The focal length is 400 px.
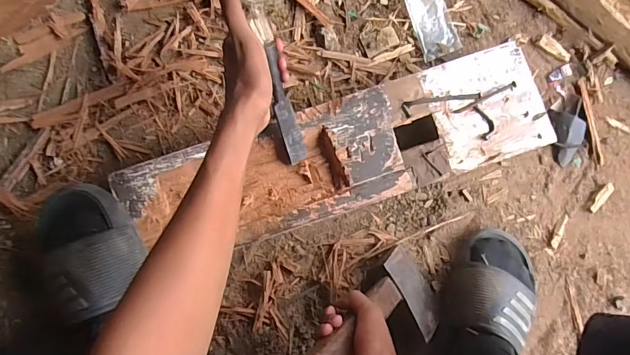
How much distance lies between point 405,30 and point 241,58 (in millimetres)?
301

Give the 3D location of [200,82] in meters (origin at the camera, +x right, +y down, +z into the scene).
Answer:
(-0.159, -0.132, 0.556)

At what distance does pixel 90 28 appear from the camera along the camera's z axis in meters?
0.55

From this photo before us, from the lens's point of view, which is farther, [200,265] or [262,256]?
[262,256]

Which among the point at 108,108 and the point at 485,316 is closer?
the point at 485,316

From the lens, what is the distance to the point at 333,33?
0.56 meters

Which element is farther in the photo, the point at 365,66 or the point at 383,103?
the point at 365,66

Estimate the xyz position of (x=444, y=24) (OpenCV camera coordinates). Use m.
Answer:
(0.185, -0.219, 0.571)

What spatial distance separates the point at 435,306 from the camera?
1.740ft

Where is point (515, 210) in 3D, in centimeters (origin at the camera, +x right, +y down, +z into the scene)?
(27.9, 4.6, 56.5)

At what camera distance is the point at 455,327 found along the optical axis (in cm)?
49.8

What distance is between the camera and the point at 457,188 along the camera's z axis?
563 mm

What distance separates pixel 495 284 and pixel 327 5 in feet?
1.42

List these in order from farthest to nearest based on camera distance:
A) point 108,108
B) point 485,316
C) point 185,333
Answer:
1. point 108,108
2. point 485,316
3. point 185,333

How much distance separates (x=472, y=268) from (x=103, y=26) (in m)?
0.59

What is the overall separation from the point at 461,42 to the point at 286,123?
0.29 meters

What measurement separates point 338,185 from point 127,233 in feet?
0.83

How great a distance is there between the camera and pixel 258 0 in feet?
1.22

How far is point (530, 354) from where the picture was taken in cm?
55.9

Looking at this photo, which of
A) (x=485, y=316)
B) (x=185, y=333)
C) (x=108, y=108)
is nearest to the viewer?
(x=185, y=333)

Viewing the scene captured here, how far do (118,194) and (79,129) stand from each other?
0.380ft

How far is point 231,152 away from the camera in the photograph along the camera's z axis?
0.34 metres

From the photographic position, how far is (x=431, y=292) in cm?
54.1
